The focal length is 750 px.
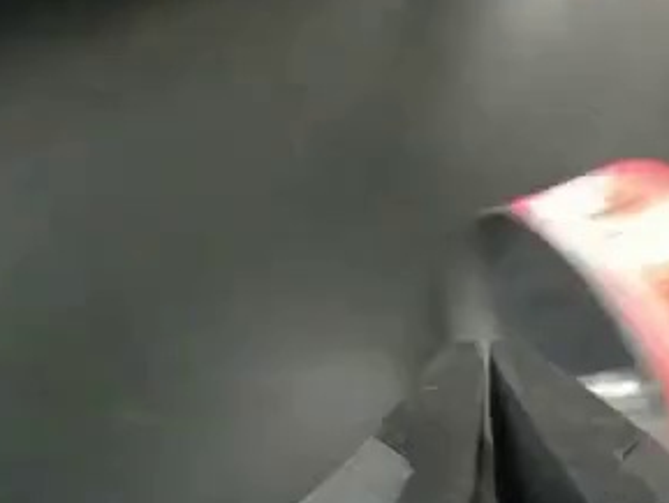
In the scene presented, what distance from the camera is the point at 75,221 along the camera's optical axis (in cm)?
21.7

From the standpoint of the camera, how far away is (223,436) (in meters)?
0.20

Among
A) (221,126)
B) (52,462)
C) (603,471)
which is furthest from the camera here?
(221,126)

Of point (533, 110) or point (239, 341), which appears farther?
point (533, 110)

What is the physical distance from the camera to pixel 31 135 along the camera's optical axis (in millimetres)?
225

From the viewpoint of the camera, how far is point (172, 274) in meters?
0.21

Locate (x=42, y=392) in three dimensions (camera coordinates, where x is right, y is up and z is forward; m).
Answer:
(-0.073, -0.036, 0.200)

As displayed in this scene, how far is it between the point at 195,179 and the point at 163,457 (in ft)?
0.26

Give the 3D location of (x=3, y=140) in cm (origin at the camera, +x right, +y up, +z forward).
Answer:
(-9.2, 3.1, 22.3)

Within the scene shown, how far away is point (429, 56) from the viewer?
0.820 feet

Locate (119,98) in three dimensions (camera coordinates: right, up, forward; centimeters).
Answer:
(-6.3, 4.5, 23.2)

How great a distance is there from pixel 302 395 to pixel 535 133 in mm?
115

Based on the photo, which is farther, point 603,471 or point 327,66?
point 327,66

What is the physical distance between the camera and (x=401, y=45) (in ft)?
0.82

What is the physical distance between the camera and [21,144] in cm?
22.3

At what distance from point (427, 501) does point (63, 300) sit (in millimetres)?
167

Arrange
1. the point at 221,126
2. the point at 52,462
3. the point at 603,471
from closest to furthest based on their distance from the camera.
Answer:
the point at 603,471 → the point at 52,462 → the point at 221,126

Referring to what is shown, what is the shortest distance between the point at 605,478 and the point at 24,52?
22.0cm

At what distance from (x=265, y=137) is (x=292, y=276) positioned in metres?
0.04

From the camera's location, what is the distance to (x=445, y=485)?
0.06 meters

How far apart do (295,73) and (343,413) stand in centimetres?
10.8

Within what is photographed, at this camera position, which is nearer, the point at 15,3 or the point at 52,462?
the point at 52,462

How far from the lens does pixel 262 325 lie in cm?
21.2
